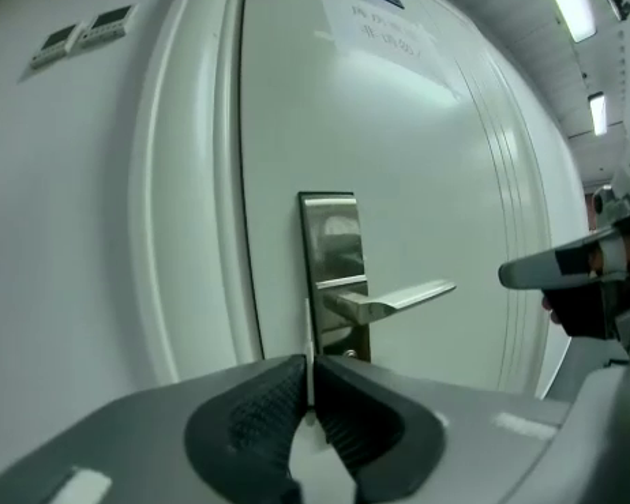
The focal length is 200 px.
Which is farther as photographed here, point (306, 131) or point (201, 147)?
point (306, 131)

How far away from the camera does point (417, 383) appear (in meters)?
0.068

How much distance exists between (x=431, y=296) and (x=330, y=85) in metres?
0.295

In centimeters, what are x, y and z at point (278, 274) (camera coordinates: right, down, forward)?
(-3.7, 2.3, 20.7)

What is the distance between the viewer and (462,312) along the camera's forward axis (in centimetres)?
31.1

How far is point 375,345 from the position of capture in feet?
0.803

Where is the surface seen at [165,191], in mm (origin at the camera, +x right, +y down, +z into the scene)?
(-136, -57, 161)

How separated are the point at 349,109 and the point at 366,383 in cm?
30.3

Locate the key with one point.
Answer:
[311,368]

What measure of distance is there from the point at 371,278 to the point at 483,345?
1.123ft

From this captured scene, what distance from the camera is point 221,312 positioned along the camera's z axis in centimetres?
18.4

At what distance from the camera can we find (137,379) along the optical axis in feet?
0.486

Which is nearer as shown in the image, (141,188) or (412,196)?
(141,188)

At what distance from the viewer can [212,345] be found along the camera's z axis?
0.175m

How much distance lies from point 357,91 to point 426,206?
196 mm

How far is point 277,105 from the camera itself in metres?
0.214

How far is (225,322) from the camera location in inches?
7.31

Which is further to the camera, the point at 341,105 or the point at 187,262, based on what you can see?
the point at 341,105
